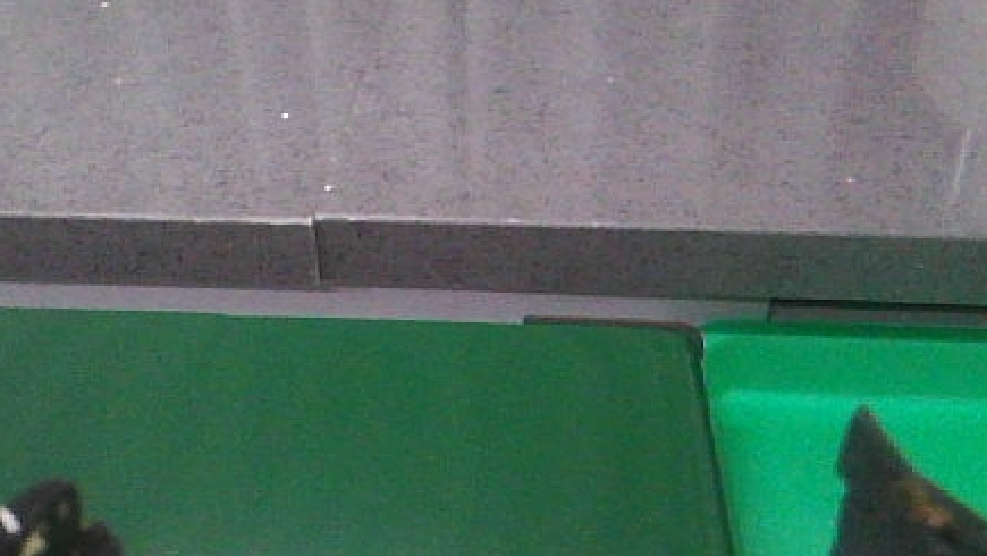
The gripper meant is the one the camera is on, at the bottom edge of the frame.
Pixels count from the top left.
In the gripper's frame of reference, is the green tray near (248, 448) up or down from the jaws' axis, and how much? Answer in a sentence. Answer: The gripper's vertical error to the green tray near (248, 448), expressed in its own frame, is 0.158 m down.
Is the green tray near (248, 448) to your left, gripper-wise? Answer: yep
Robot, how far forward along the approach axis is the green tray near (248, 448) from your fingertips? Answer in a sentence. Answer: Moving straight along its axis, the tool tip reaches the level of the green tray near (248, 448) after 0.286 m.
